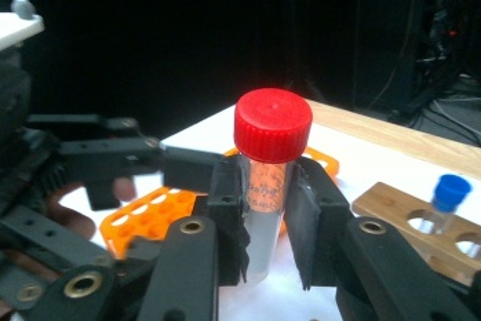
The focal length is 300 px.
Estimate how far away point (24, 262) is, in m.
0.123
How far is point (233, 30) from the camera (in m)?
1.320
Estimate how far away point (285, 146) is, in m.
0.068
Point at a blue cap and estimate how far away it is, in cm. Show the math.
Position in the image: (454, 188)
Opposite edges: (441, 211), (458, 176)
Size in the image = sqrt((458 - 441)^2 + (211 - 176)^2) = 39 px
Actual size: about 2.2 cm
Depth = focal length * actual size / size in the image = 300 * 2.2 / 39 = 16.9 cm
